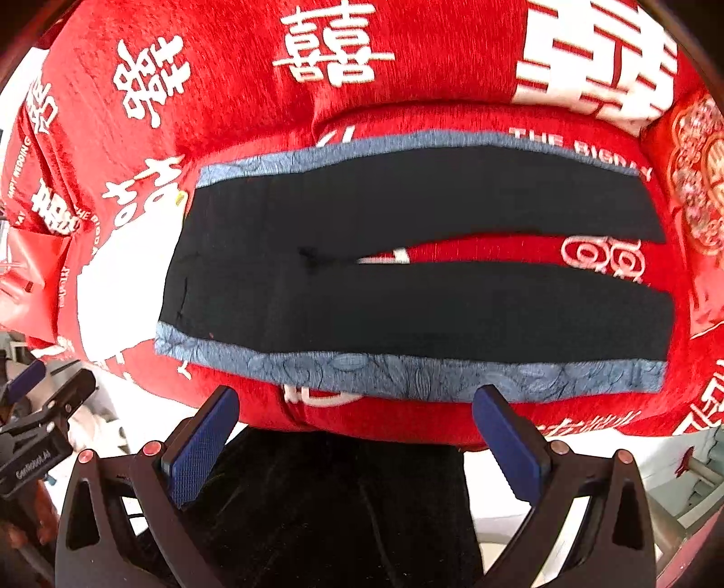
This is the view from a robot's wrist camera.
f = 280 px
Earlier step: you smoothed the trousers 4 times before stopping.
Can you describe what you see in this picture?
A pair of black trousers with blue-grey side strips lies flat on red cushioned fabric with white characters, with gripper jaws with blue pads in the foreground.
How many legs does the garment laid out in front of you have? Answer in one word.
Two
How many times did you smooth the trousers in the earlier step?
I smoothed the trousers 4 times.
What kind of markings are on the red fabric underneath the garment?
It has white Chinese characters and some white lettering on it.
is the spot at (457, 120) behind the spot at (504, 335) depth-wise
yes
